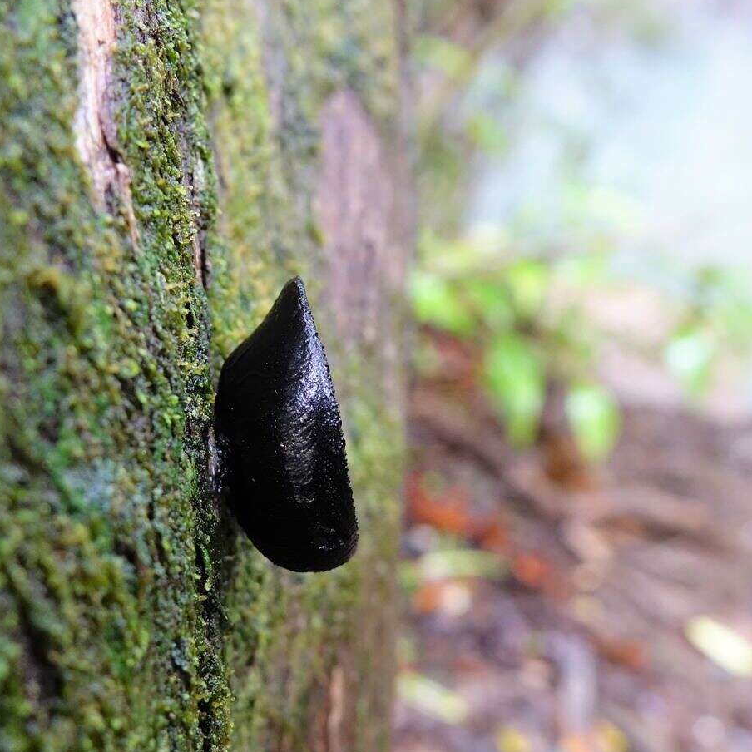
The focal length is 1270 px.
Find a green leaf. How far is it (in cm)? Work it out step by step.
Location: (516, 386)
Opposite edges: (507, 333), (526, 444)
Size in the image = sqrt((526 - 507)^2 + (444 - 333)^2) = 113 px
Actual size ≈ 5.9 cm
Distance = focal length * actual size / size in the image = 1270 * 5.9 / 113 = 66.3 cm
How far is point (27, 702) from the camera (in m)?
0.259
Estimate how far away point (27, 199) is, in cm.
26.0
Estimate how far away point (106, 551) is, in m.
0.269
